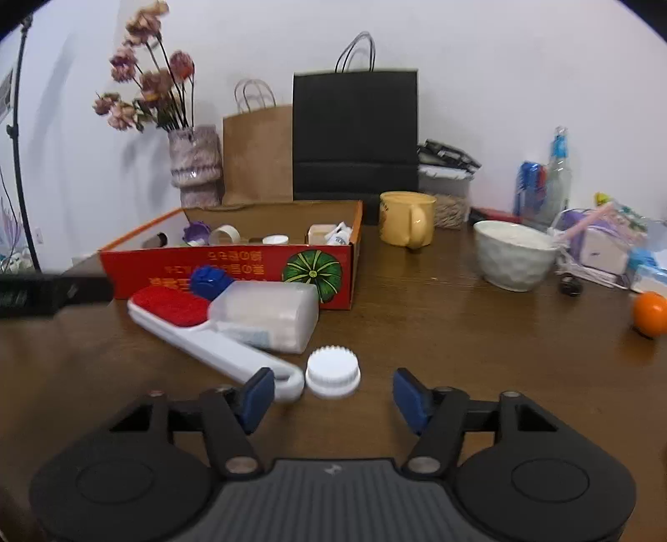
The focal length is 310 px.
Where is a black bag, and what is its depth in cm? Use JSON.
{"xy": [354, 134], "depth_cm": 54.0}
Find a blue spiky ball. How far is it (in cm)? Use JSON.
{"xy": [210, 281], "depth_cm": 28.5}
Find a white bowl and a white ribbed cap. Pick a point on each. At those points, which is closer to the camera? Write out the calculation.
White bowl: at (515, 260), depth ≈ 32.0 cm
White ribbed cap: at (332, 372), depth ≈ 21.6 cm
Comparison: 21.6 < 32.0
Answer: white ribbed cap
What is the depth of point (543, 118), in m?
0.502
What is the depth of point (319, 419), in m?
0.196
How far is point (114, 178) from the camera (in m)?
0.827
